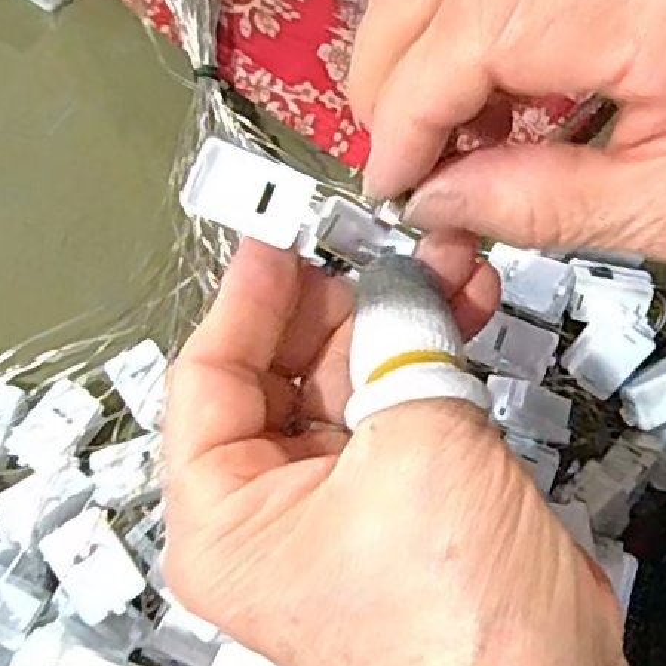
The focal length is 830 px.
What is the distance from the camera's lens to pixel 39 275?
281 millimetres

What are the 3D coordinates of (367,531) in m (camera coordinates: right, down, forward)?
(0.006, 0.036, 0.152)

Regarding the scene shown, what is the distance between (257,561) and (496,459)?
4.8 centimetres

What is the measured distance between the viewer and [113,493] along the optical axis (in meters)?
0.247

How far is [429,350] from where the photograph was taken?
0.165 meters

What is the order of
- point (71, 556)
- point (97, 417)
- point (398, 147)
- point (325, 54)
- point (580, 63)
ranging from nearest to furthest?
point (580, 63) → point (398, 147) → point (71, 556) → point (97, 417) → point (325, 54)

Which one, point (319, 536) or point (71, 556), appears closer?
point (319, 536)

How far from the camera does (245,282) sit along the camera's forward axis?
18.5 centimetres

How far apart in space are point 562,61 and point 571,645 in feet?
0.331

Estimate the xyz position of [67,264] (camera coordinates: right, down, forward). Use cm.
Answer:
(-8.8, -2.3, 28.1)

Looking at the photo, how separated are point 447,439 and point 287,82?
18.1cm

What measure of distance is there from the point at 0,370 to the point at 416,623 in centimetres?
17.5

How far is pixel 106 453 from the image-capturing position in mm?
254

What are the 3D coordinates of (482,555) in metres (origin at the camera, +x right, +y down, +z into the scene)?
(0.026, 0.038, 0.144)

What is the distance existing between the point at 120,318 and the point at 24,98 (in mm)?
96

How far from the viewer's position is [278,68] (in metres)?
0.292

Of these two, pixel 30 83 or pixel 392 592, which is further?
pixel 30 83

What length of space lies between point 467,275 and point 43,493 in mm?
139

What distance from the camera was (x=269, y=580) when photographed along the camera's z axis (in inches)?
6.08

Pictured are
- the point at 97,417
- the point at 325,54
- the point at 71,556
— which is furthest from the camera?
the point at 325,54

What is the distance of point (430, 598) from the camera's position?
144 mm

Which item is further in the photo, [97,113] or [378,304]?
[97,113]

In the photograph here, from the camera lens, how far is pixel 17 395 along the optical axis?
263 millimetres
